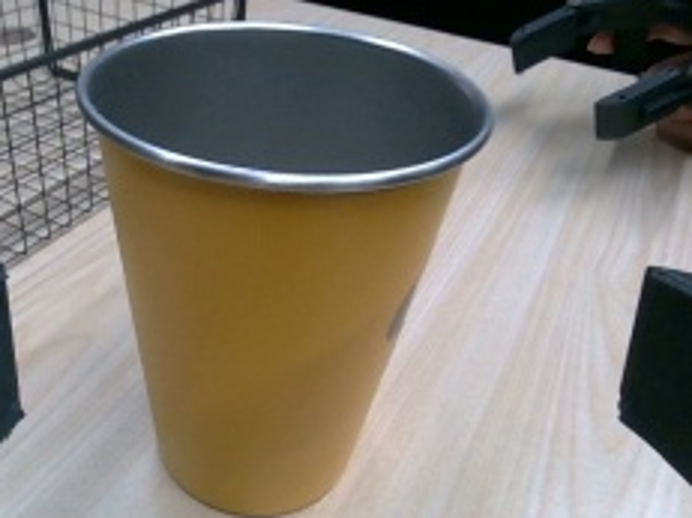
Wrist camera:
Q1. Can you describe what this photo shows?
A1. A yellow cup with a shiny metal rim stands on a light wood-grain table. A black wire mesh basket or rack is behind it on the left. Black gripper parts show at the left and right edges, and another black gripper-like tool is in the upper right with part of a hand near it.

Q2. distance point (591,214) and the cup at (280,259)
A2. about 26.7 cm

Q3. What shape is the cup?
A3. It is round and tapered, wider at the top than at the bottom.

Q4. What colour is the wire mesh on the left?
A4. Black

